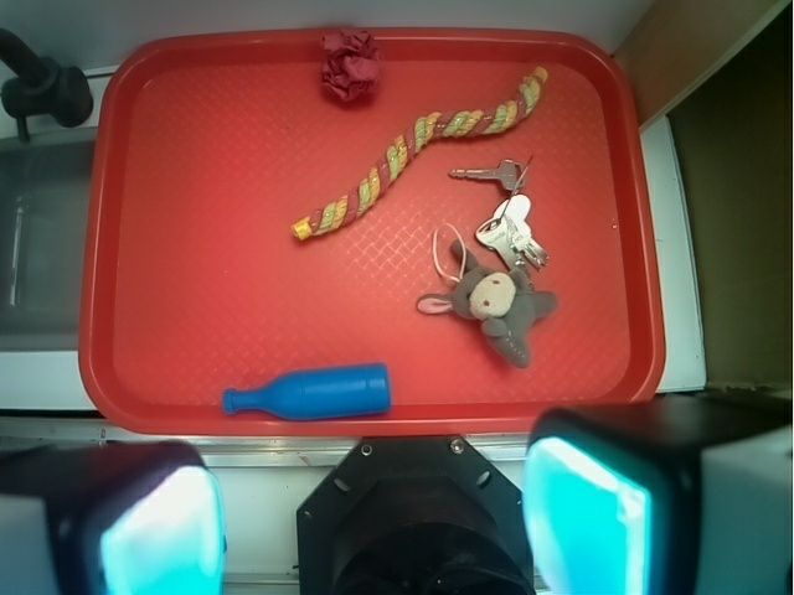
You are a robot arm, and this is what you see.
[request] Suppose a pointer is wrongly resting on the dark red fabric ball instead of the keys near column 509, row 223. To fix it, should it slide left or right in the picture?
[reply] right
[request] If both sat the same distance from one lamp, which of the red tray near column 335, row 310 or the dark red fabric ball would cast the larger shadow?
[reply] the red tray
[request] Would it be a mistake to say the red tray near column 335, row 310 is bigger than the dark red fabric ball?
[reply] no
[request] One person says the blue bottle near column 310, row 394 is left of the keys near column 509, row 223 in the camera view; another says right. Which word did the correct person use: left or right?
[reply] left
